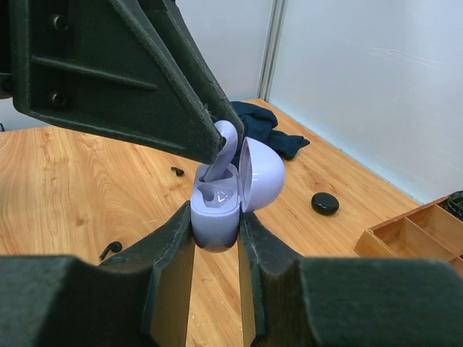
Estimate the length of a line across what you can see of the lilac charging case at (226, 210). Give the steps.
True size ≈ 5.1 cm
Opposite edges: (211, 250), (255, 140)
Size in pixels = √((255 - 211)² + (250 - 140)²) = 118 px
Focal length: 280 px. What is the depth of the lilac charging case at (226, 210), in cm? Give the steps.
Distance from the camera = focal length × true size / size in pixels = 280 × 5.1 / 118 = 12.1 cm
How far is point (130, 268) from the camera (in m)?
0.064
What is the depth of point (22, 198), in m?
0.457
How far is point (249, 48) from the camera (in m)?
0.844
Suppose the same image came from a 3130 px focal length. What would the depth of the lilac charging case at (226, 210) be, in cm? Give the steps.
Distance from the camera = focal length × true size / size in pixels = 3130 × 5.1 / 118 = 135.3 cm
